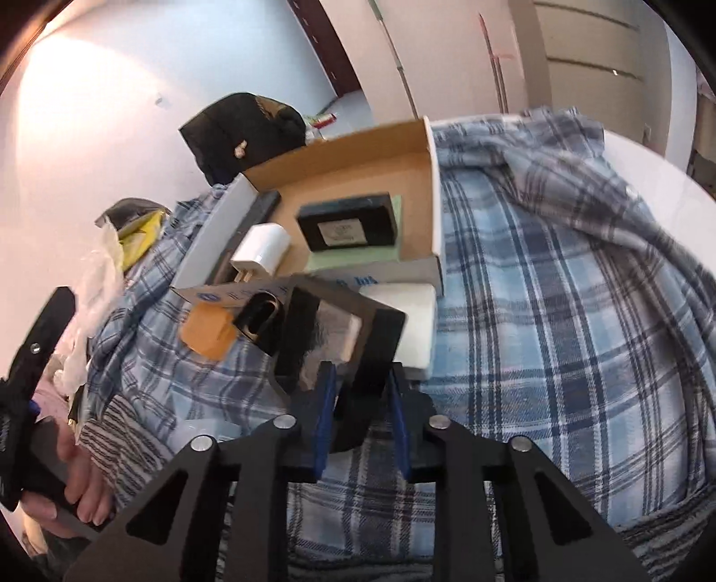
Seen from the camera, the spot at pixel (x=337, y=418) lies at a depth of 4.0 inches.
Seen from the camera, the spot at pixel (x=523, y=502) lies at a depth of 1.6 inches.
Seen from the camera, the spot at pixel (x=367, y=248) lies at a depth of 7.7 inches.
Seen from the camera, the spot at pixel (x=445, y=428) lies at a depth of 2.8 inches.
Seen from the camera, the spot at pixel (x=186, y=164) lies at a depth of 61.2 inches.
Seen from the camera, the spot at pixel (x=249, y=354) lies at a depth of 7.6 inches.
